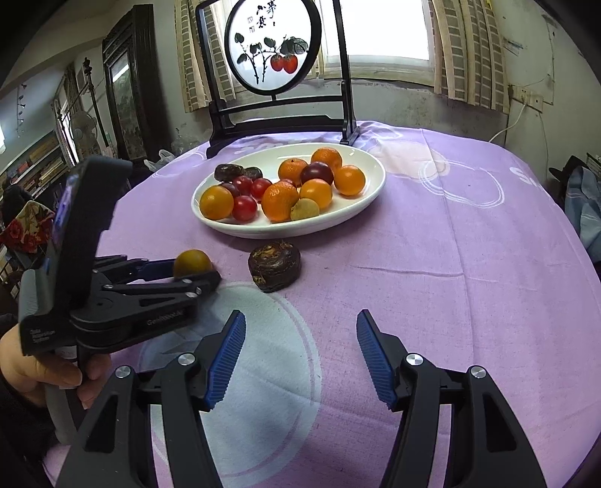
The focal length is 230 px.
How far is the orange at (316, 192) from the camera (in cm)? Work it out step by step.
Physical size ≈ 3.5 cm
Edges: (303, 184), (331, 201)
Size in pixels = √((331 − 303)² + (201 − 184)²) = 33 px
Depth = focal length × physical size ÷ size in pixels = 230 × 3.5 ÷ 33 = 24.4 cm
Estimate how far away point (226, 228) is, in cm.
20.9
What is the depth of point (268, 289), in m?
0.190
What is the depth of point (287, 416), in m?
0.119
